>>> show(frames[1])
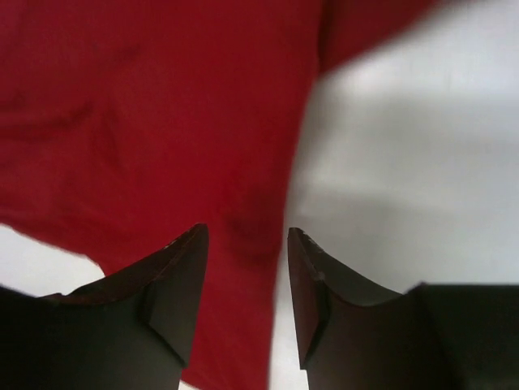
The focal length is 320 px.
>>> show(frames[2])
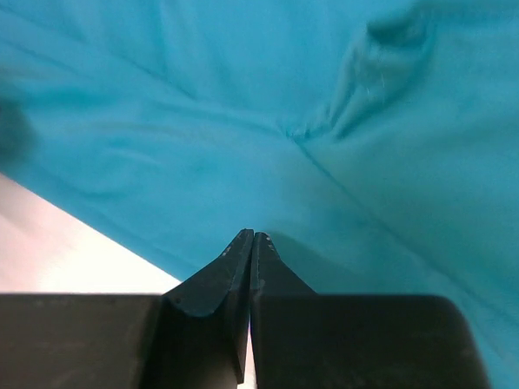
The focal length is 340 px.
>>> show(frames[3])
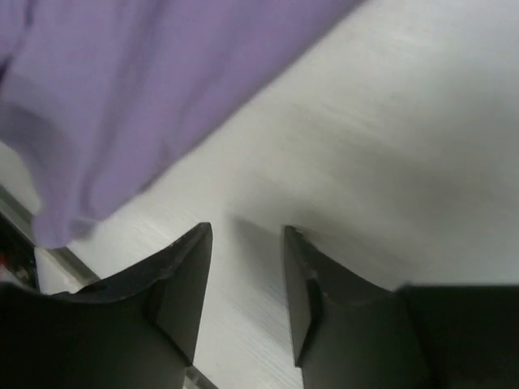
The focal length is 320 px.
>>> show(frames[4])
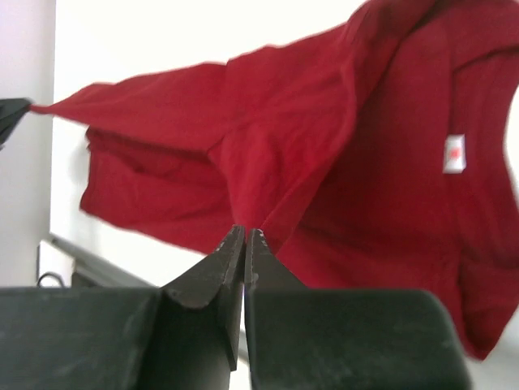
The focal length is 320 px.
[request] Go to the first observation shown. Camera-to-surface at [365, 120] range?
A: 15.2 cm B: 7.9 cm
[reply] A: 15.2 cm
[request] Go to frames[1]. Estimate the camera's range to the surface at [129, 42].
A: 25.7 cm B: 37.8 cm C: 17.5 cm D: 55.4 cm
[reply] C: 17.5 cm
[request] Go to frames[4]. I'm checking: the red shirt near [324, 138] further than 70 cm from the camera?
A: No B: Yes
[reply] A: No
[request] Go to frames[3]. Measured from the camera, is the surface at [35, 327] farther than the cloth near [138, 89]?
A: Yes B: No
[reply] B: No
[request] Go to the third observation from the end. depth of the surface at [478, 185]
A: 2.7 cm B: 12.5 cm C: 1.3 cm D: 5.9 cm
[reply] B: 12.5 cm
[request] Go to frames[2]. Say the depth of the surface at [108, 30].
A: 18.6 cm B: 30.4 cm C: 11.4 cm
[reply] A: 18.6 cm
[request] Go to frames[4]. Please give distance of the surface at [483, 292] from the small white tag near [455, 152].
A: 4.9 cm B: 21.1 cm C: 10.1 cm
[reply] C: 10.1 cm
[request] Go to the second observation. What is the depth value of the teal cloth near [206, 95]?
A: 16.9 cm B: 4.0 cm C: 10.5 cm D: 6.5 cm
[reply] A: 16.9 cm
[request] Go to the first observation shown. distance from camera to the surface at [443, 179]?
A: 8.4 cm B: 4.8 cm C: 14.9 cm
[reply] C: 14.9 cm
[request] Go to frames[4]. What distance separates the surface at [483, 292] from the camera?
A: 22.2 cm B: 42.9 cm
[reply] A: 22.2 cm
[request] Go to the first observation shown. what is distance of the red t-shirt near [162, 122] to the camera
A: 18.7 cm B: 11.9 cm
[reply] A: 18.7 cm
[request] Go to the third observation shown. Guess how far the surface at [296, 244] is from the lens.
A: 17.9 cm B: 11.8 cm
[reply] B: 11.8 cm
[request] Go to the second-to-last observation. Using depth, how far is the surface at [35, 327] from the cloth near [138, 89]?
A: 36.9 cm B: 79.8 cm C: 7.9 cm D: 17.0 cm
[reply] D: 17.0 cm
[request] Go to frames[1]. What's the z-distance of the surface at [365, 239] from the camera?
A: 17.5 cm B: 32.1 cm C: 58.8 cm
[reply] A: 17.5 cm
